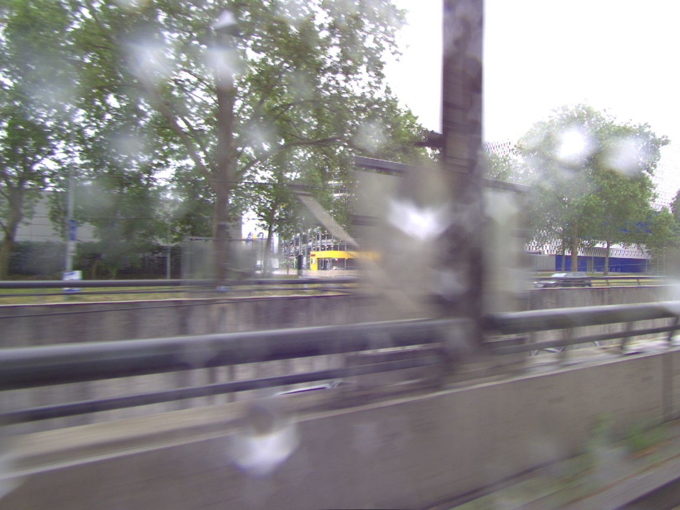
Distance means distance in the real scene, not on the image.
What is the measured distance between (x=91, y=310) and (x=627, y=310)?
1914 cm

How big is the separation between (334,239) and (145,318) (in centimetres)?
3873

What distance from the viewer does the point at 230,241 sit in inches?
378

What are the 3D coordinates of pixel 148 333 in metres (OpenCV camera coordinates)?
(-3.89, 1.54, 8.83)

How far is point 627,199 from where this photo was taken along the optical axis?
4300cm

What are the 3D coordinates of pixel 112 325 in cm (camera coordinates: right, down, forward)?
(-443, 133, 850)

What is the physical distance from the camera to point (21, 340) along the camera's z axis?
7.88 metres

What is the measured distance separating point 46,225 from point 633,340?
155 feet

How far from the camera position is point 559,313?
14780 millimetres

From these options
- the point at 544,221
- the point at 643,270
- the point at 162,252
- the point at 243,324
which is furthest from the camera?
the point at 643,270

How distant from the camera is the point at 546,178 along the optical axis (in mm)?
54734

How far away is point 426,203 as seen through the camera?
39912mm

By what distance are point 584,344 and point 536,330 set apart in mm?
2932

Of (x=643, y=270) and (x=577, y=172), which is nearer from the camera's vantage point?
(x=577, y=172)

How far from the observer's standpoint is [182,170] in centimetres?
3645

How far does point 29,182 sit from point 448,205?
35.9 metres

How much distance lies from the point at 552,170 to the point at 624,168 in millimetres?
7520

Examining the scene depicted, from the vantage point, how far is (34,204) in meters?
41.0

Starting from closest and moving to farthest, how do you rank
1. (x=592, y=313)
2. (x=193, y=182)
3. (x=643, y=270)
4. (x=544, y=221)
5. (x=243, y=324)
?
(x=243, y=324) → (x=592, y=313) → (x=193, y=182) → (x=544, y=221) → (x=643, y=270)

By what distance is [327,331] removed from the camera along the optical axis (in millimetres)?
10617

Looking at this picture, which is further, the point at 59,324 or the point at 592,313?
the point at 592,313

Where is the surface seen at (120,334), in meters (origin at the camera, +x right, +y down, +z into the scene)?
(-4.32, 1.51, 8.58)

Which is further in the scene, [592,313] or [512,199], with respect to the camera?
[512,199]
